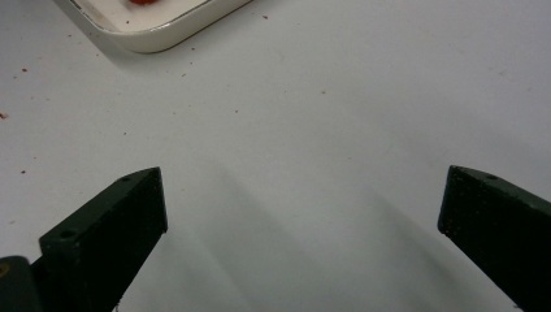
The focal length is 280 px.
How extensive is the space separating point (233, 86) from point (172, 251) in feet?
0.287

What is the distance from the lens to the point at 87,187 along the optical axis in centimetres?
12.5

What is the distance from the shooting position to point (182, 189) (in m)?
0.123

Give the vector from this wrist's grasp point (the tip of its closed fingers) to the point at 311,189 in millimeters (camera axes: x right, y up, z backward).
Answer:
(7, -8, -9)

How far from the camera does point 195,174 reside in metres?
0.127

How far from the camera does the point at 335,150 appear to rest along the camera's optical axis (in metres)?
0.131

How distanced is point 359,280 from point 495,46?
0.510 ft

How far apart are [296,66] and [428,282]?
119mm

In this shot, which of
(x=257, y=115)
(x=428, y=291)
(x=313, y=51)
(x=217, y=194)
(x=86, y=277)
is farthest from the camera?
(x=313, y=51)

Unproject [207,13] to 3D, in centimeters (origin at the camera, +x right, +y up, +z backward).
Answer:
(-3.9, 8.3, -16.4)

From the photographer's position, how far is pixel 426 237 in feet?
0.361

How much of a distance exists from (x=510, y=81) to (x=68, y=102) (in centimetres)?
23.5

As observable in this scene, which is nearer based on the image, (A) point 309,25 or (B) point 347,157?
(B) point 347,157

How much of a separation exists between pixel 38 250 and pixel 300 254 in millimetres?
100

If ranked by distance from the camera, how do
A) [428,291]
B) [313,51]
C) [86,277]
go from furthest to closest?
[313,51] > [428,291] > [86,277]

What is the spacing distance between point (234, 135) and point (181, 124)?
0.028 meters

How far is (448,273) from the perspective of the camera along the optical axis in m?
0.103

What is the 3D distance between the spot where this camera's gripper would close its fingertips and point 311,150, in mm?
22

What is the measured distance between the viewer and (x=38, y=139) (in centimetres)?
13.9

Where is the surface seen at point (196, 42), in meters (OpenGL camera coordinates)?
(-0.047, 0.069, -0.170)

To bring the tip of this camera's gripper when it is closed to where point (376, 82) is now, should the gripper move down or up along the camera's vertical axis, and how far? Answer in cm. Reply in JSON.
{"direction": "up", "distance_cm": 4.6}

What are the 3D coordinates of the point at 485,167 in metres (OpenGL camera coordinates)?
(0.093, -0.005, -0.124)

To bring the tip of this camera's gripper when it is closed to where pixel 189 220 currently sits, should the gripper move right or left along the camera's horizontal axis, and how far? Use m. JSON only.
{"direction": "left", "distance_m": 0.044}

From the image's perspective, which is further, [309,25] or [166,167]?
[309,25]

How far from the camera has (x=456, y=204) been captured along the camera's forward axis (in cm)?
7.9

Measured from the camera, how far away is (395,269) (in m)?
0.104

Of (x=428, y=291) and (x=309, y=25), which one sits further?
(x=309, y=25)
